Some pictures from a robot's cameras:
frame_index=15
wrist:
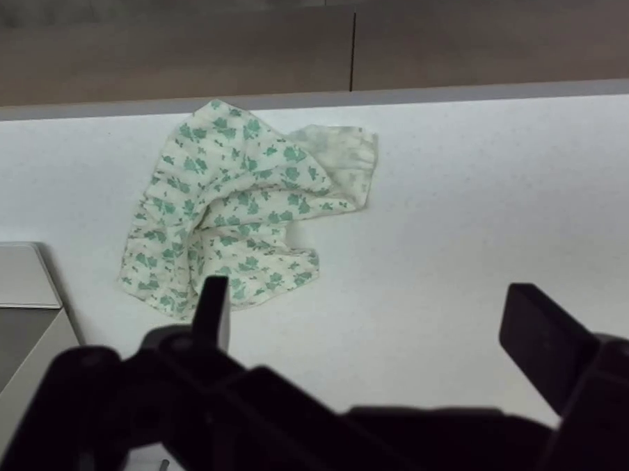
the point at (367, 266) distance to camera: 0.60 metres.
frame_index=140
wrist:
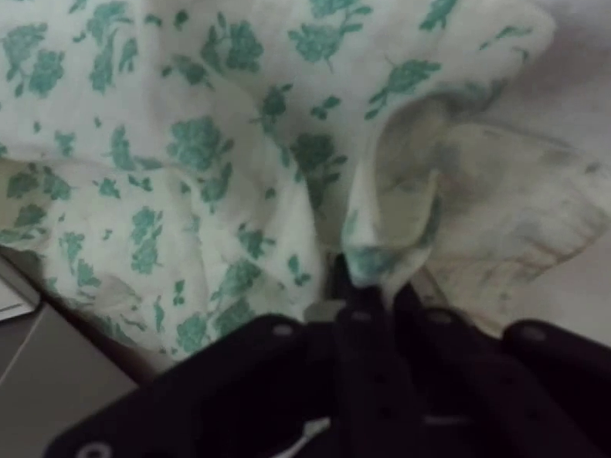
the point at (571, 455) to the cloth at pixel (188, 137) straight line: 0.12 metres.
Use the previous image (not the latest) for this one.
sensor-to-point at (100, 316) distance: 0.66 metres.
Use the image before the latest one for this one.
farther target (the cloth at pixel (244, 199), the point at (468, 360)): The point at (468, 360).
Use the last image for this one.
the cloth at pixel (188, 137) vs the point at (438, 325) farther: The cloth at pixel (188, 137).
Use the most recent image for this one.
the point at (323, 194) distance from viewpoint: 0.17 metres.
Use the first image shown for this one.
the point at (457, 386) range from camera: 0.70 metres.
